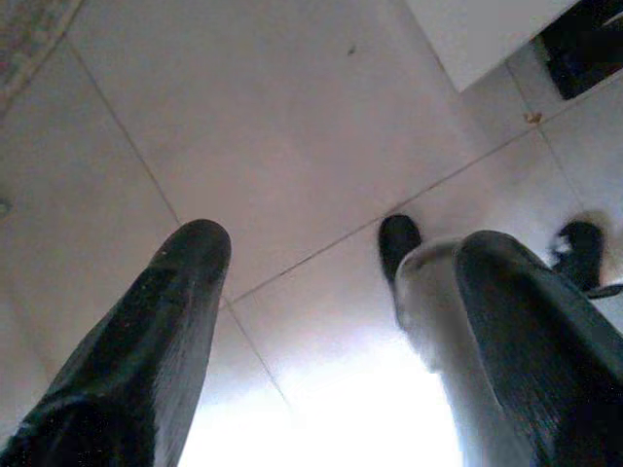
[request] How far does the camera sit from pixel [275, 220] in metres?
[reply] 0.658 m
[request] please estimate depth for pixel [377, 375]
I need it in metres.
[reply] 0.671 m
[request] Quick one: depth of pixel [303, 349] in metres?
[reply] 0.680 m
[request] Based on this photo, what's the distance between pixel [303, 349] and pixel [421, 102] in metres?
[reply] 0.450 m
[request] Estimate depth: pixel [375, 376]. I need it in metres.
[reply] 0.672 m
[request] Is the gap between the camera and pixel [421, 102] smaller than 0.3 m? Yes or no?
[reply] no
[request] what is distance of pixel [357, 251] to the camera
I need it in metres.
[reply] 0.652 m
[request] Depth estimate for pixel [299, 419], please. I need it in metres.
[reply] 0.696 m
